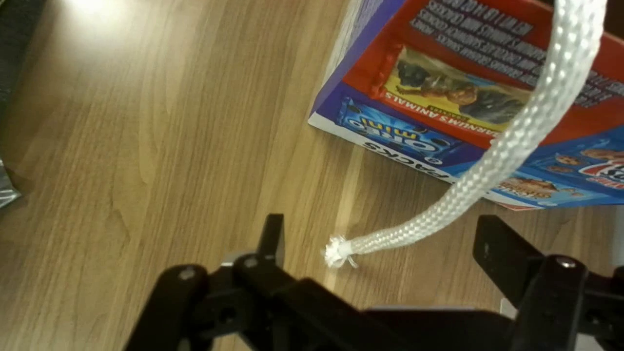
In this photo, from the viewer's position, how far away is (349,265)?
336 millimetres

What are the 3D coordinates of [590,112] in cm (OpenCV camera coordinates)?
(12.7, -3.0, 16.5)

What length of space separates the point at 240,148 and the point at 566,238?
36.7cm

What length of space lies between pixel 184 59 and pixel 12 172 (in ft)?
0.525

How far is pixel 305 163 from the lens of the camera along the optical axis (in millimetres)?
335

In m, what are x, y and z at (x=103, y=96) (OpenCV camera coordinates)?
(-0.175, -0.067, 0.298)

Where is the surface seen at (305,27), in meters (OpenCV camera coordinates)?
(-0.008, -0.146, 0.347)

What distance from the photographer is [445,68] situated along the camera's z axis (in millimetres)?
164

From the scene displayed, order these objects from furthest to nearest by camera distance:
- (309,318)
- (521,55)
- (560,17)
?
1. (521,55)
2. (560,17)
3. (309,318)

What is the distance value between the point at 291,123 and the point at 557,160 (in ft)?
0.688

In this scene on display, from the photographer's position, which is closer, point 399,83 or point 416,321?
point 416,321

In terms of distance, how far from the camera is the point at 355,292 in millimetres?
336

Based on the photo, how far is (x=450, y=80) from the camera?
0.566 feet

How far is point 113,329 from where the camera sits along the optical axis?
28.4 centimetres

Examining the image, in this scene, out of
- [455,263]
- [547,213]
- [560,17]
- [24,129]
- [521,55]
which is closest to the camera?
[560,17]

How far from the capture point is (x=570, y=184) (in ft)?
0.830

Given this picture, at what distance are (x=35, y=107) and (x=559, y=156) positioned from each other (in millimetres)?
378

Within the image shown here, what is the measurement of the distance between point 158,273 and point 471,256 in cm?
29.9

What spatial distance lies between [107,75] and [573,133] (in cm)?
33.3

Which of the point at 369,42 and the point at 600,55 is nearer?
the point at 600,55

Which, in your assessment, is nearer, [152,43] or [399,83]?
[399,83]

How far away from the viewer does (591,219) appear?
408 millimetres

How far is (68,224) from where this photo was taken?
283 mm
